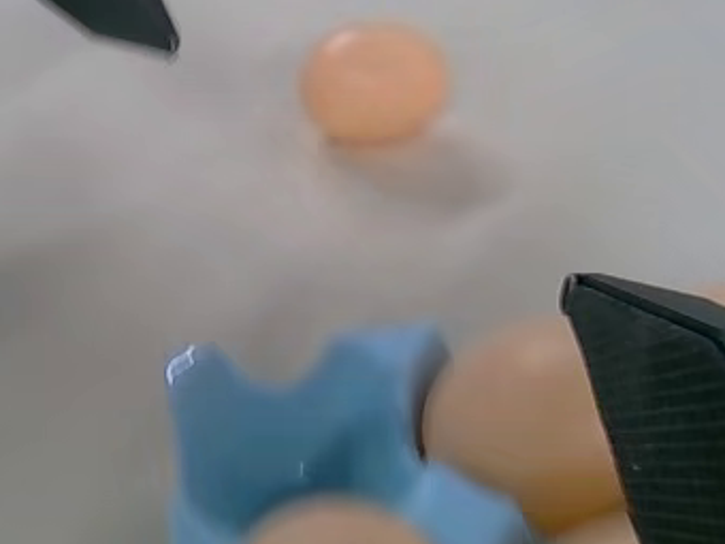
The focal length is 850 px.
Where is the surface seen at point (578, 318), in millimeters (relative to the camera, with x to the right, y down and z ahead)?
(26, 6, 109)

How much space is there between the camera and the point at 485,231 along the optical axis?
282 millimetres

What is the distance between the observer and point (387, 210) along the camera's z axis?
288mm

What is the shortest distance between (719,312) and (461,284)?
0.172m

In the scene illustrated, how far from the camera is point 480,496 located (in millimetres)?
170

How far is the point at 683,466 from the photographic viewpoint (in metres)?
0.084

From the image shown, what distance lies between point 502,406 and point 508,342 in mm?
16

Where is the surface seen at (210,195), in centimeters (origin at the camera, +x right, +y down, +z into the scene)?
(-5.2, -2.6, 28.3)

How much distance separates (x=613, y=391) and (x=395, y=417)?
0.091 metres

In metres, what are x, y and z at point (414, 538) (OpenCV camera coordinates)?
(0.009, 0.048, 0.157)

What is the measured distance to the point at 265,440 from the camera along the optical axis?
0.184 meters

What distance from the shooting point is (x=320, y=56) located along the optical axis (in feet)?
0.988

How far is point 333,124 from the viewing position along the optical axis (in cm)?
30.5

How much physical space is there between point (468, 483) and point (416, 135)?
6.89 inches

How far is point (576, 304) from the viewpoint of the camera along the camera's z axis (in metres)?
0.110

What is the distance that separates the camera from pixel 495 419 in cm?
18.0
